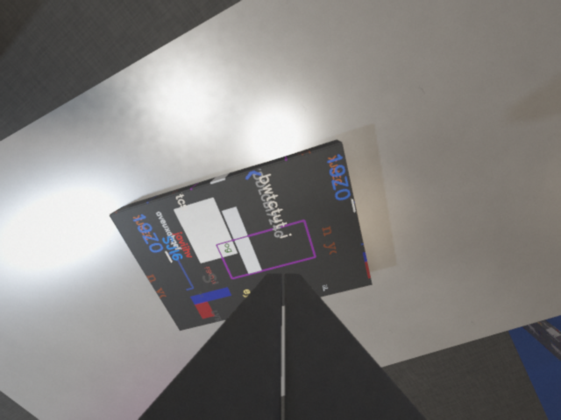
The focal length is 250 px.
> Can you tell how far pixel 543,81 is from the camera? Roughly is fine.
~7 inches
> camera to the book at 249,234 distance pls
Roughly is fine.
~8 inches
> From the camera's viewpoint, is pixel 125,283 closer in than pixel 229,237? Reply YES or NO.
NO
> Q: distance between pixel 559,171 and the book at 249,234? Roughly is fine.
~10 inches
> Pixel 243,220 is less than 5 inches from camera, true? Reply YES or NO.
NO
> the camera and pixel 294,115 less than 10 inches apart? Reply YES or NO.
YES
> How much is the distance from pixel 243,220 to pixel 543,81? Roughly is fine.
~9 inches
